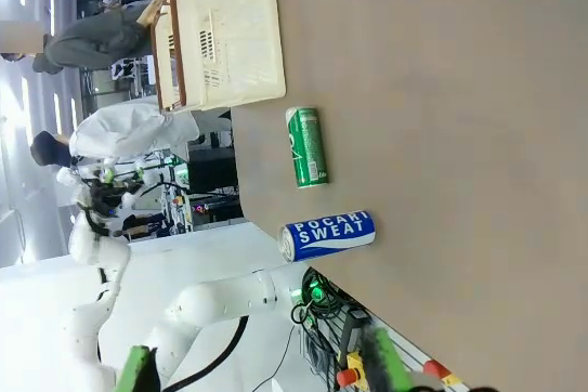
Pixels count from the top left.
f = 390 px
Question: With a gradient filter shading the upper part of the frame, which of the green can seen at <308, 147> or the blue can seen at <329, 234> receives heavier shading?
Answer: the green can

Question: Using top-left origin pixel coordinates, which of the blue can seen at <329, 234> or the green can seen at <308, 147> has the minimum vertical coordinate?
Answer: the green can

